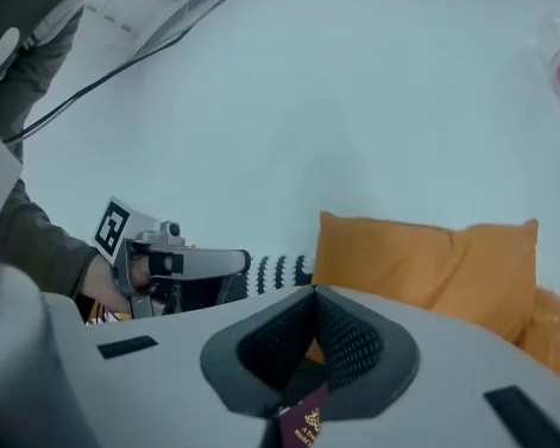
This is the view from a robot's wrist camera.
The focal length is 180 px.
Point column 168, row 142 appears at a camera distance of 97.0 centimetres.
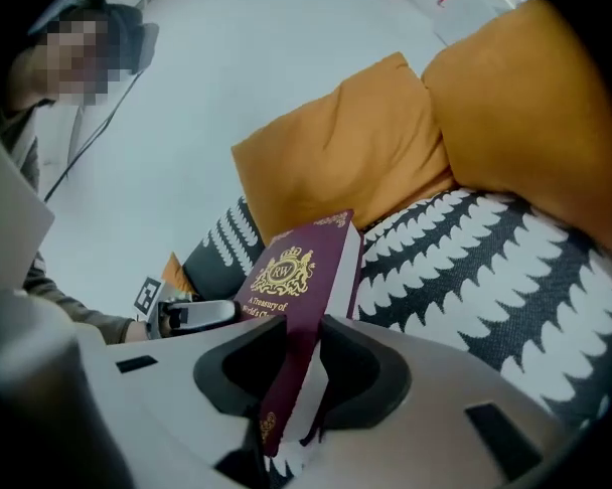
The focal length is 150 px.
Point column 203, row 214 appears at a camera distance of 58.6 centimetres.
